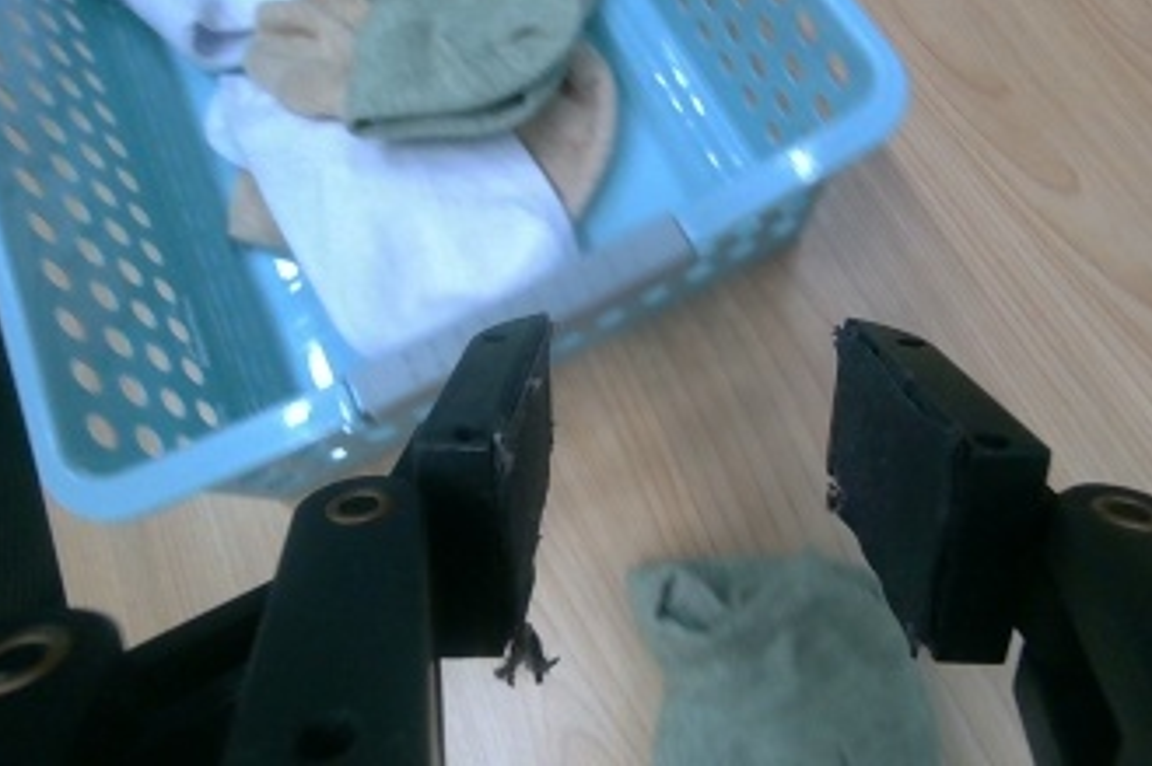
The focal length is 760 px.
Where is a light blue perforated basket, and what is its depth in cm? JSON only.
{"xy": [194, 383], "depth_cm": 22.6}
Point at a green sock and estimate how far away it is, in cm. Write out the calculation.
Position in the image: (467, 36)
Opposite edges: (358, 33), (576, 33)
Span in pixels = 576 - 358 = 218 px
Real span ≈ 6.6 cm
Depth = focal length · real span / span in pixels = 760 · 6.6 / 218 = 23.0 cm
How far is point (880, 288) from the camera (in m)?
0.248
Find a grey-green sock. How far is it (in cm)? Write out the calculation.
Position in the image: (775, 641)
Opposite edges: (667, 670), (908, 656)
Span in pixels = √((908 - 667)² + (670 - 656)²) = 241 px
Real span ≈ 6.1 cm
Depth = focal length · real span / span in pixels = 760 · 6.1 / 241 = 19.2 cm
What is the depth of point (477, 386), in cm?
8.8
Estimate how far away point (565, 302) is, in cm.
16.5
